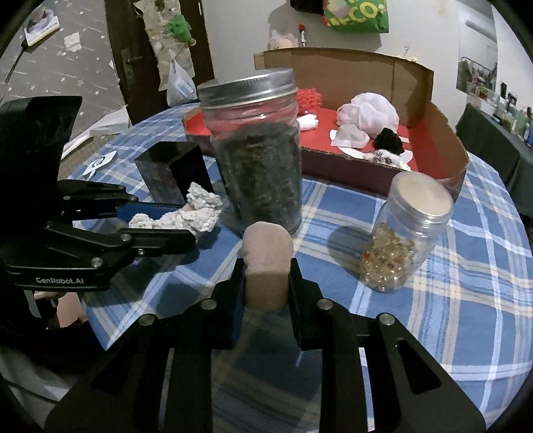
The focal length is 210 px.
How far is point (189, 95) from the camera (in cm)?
112.0
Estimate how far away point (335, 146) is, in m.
0.264
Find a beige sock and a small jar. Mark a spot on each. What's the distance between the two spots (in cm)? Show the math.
Beige sock: at (267, 244), depth ≈ 10.9 cm
Small jar: at (413, 218), depth ≈ 8.1 cm
Gap in the image plane ≈ 7.2 cm
Depth gap = 10.9 - 8.1 = 2.8 cm
Distance = √(gap in the image plane² + depth gap²) = √(7.2² + 2.8²) = 7.7 cm
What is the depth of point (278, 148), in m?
0.111
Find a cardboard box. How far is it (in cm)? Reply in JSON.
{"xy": [341, 74], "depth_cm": 32.1}
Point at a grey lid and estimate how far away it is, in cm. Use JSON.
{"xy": [267, 85], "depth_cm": 8.2}
